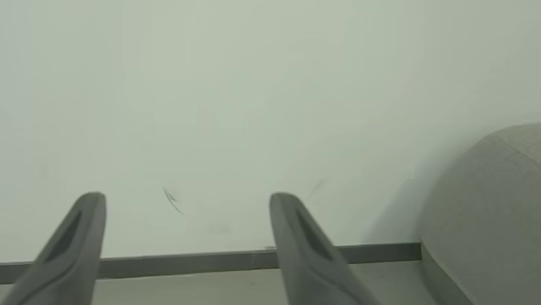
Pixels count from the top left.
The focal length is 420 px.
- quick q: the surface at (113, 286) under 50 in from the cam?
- yes
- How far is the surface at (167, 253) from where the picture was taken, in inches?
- around 29.3 in
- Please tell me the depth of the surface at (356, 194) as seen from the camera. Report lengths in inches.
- around 30.9 in
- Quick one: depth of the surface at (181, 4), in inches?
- around 20.9 in
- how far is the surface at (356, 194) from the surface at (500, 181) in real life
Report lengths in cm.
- around 22.2 cm
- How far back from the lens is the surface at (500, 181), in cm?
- around 64.4 cm
